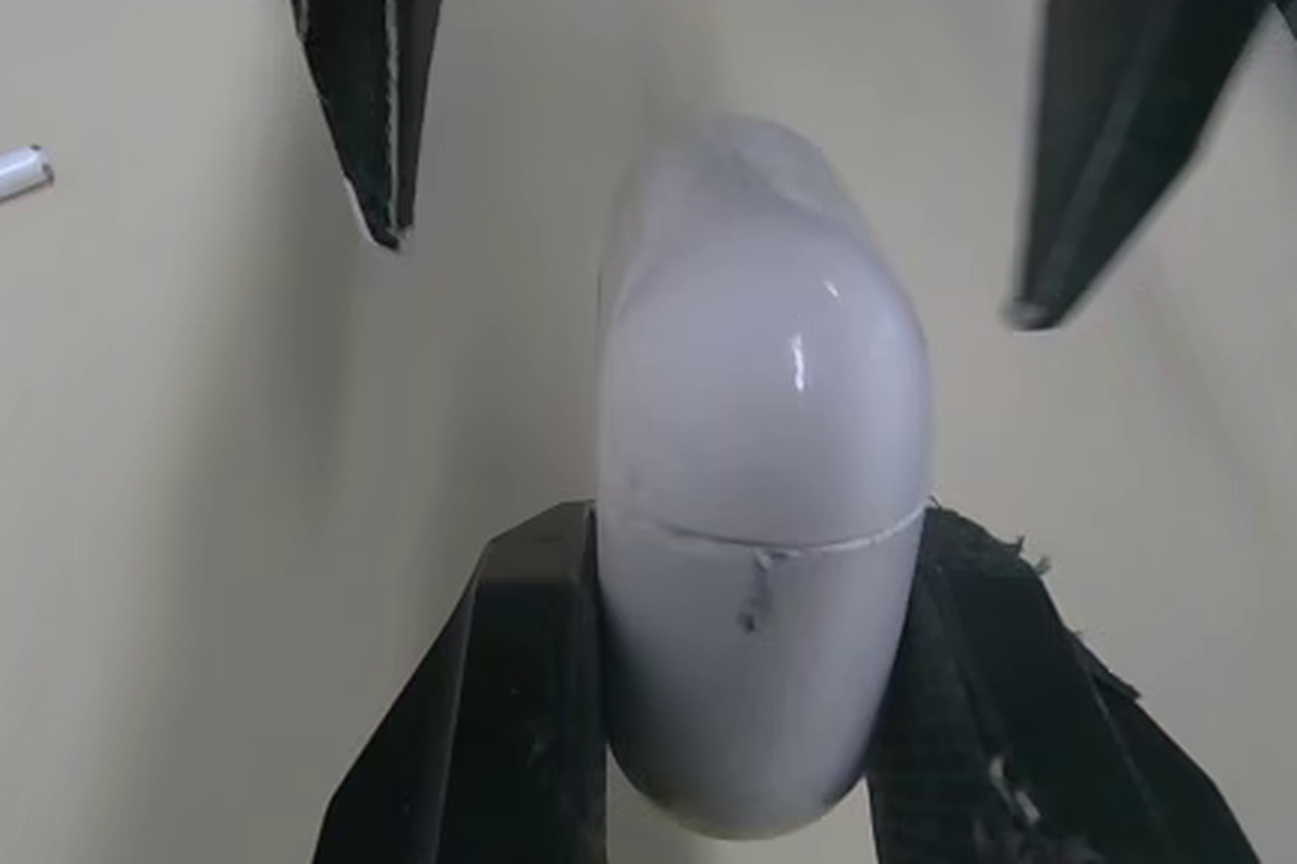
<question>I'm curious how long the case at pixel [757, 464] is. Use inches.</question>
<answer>2</answer>
